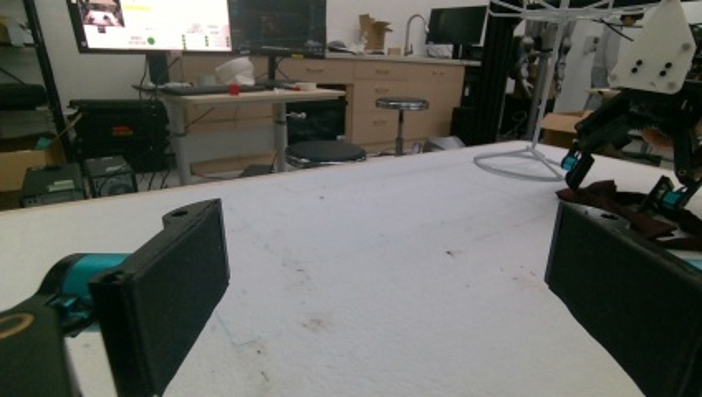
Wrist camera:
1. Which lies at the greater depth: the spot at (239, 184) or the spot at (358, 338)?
the spot at (239, 184)
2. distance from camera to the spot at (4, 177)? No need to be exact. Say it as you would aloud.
one thousand six hundred fifty-one millimetres
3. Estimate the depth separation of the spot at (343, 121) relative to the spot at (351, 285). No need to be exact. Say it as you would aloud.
two thousand two hundred twenty-one millimetres
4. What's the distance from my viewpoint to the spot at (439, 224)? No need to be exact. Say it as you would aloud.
three hundred forty-six millimetres
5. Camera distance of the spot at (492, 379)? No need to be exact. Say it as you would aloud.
one hundred sixty-seven millimetres
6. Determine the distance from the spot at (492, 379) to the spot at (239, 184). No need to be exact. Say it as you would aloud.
three hundred forty-nine millimetres
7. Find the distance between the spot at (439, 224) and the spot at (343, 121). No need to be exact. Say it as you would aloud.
two thousand one hundred eighty-nine millimetres
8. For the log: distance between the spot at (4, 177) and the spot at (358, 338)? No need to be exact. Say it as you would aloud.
two thousand one hundred eighty millimetres
